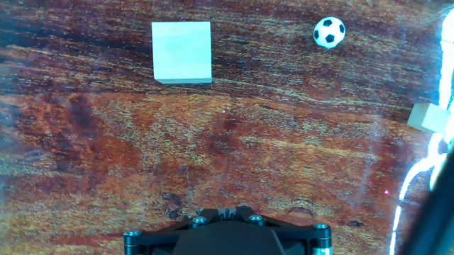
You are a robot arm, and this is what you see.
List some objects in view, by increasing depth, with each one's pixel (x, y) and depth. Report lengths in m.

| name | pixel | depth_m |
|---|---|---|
| white cube | [181, 51] | 0.340 |
| small soccer ball | [329, 32] | 0.373 |
| small beige block | [426, 117] | 0.393 |

